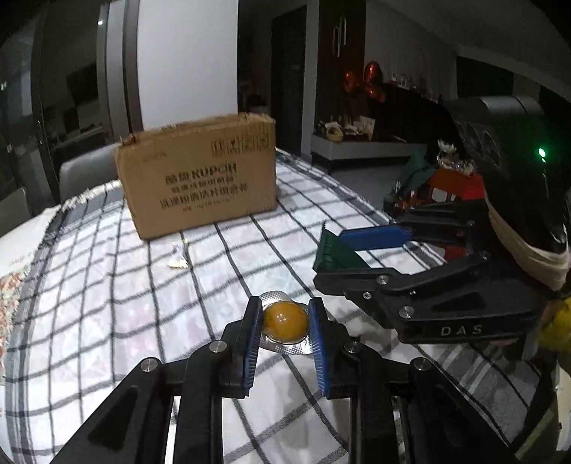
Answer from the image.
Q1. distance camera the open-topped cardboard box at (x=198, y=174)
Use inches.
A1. 11.9

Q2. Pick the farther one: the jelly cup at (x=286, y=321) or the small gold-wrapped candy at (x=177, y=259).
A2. small gold-wrapped candy

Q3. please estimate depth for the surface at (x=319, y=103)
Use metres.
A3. 2.288

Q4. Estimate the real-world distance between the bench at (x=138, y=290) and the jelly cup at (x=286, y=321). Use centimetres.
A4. 22.9

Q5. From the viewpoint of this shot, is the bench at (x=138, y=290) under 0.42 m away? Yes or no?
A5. Yes.

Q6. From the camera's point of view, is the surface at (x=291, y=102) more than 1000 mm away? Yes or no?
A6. Yes.

